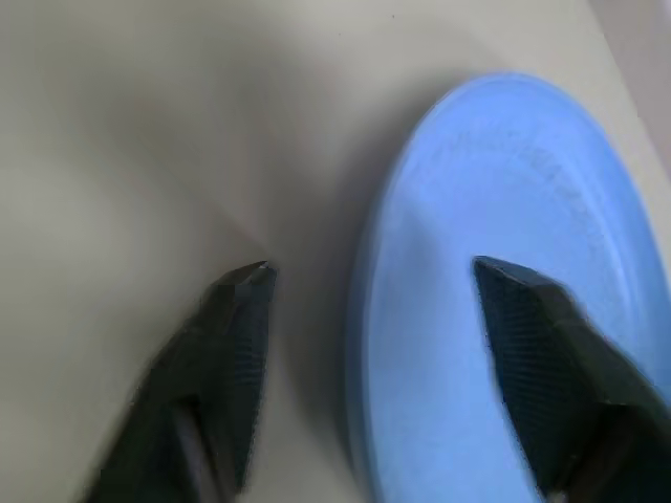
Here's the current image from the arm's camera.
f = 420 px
Q1. If I'm looking through this camera, how far away is the spot at pixel <318, 65>?
A1. 0.124 meters

Q2. What distance is the spot at pixel <178, 137> from the camera at?
A2. 0.095 meters

Q3. hey which is further back, the spot at pixel <397, 75> or the spot at pixel <214, 156>
A3. the spot at pixel <397, 75>

Q4. How far into the scene is the spot at pixel <366, 296>, counting from the camera?
A4. 0.097 meters

Q5. Say the depth of the spot at pixel <281, 309>.
A5. 0.100 meters

Q6. Determine whether the spot at pixel <158, 254> is positioned at a distance of less than 0.04 meters from the camera. (yes/no)
A6. no

